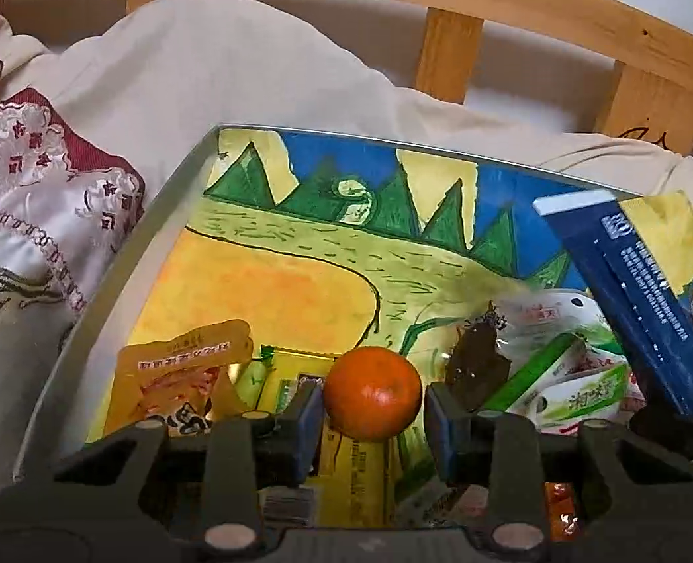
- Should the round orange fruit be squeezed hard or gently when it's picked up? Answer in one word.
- Gently
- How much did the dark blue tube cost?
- Can't tell from the photo.
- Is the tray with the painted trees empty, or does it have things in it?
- It has things in it, including several snack packets.
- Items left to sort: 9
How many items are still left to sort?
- There are 9 items left to sort.
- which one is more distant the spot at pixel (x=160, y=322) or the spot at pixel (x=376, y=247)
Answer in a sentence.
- It would be the spot at pixel (x=376, y=247).
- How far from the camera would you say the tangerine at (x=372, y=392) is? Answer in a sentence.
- I'd estimate 14.6 cm.
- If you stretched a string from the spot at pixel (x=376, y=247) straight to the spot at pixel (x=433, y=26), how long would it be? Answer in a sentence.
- They're about 21.5 cm apart.
